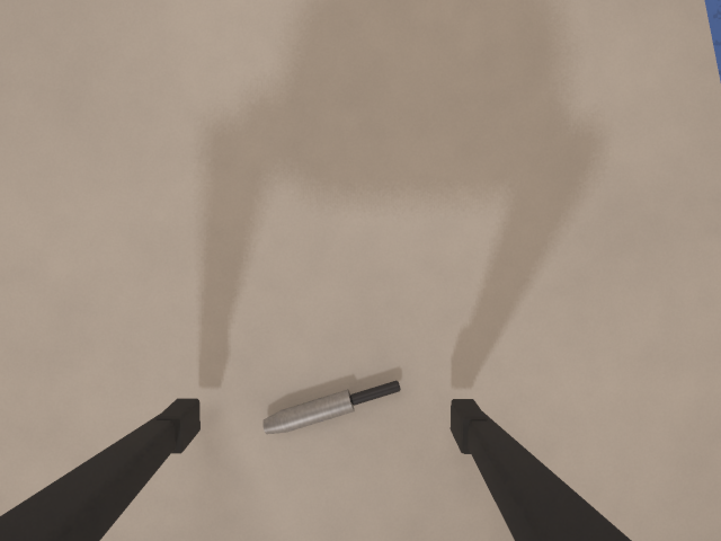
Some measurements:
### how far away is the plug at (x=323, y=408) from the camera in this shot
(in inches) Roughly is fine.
6 inches.

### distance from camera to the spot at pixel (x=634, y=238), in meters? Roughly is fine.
0.15 meters.

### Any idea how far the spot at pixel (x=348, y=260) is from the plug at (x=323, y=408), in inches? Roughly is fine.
2 inches.

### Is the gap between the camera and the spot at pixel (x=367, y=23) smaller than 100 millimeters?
No.

